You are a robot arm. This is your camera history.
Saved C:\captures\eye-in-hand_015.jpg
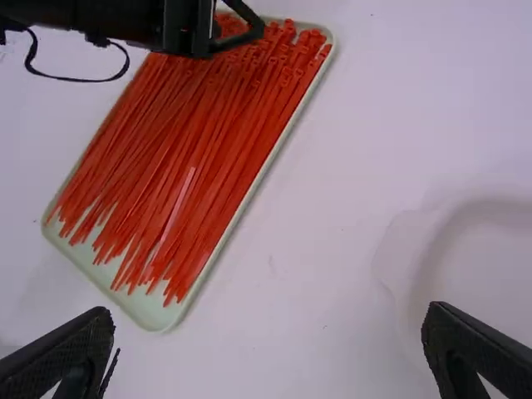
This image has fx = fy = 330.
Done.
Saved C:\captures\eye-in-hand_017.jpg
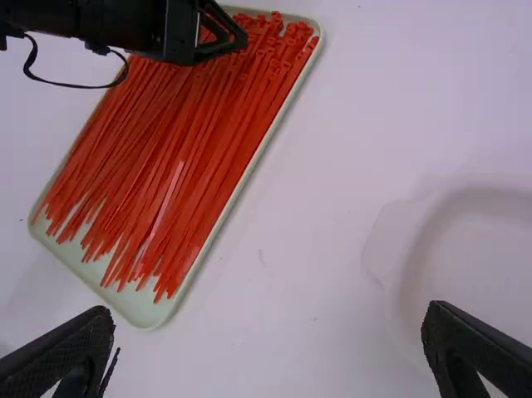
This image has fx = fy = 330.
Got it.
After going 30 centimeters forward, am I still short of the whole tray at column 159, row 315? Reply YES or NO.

NO

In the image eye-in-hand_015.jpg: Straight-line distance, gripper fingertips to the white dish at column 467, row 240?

22.0 centimeters

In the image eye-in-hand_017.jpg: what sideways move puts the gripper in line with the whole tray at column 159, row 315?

10.7 centimeters left

